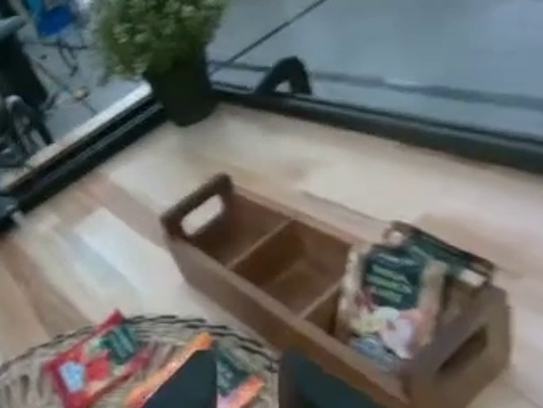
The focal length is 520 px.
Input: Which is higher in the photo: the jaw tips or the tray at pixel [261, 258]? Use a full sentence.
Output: The tray at pixel [261, 258] is higher in the photo.
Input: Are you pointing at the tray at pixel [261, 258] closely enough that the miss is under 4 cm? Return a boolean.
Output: False
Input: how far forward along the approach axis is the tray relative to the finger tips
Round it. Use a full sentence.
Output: The axial distance from the jaws to the tray is 26 cm.
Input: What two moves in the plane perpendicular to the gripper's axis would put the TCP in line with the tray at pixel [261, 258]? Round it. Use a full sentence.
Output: The in-plane displacement from the gripper axis to the tray at pixel [261, 258] amounts to 3 cm right and 6 cm down.
